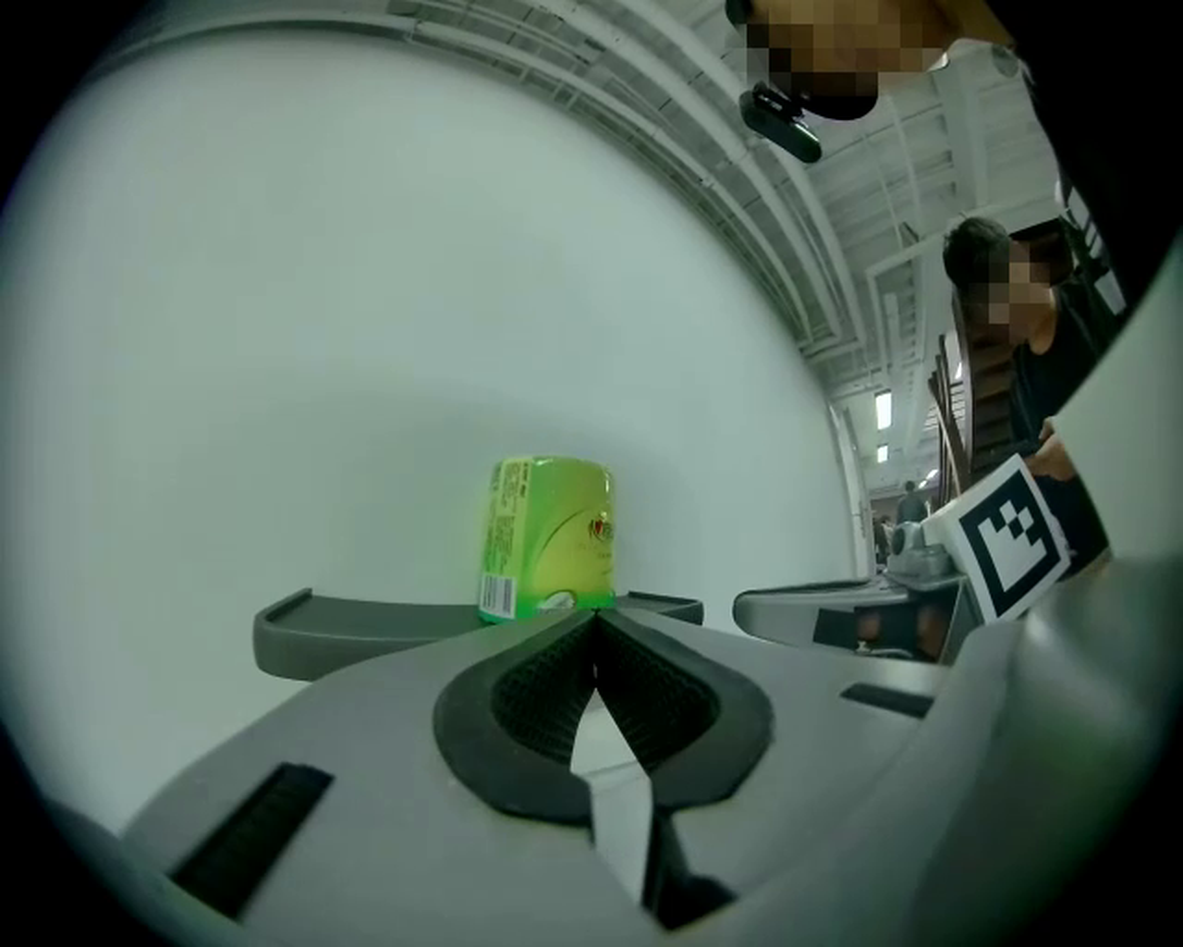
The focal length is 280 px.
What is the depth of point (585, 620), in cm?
9.5
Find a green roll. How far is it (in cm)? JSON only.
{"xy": [549, 539], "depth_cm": 15.9}
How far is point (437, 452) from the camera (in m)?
0.204
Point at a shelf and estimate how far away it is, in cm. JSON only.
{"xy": [361, 631], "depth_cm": 9.0}
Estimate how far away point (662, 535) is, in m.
0.338
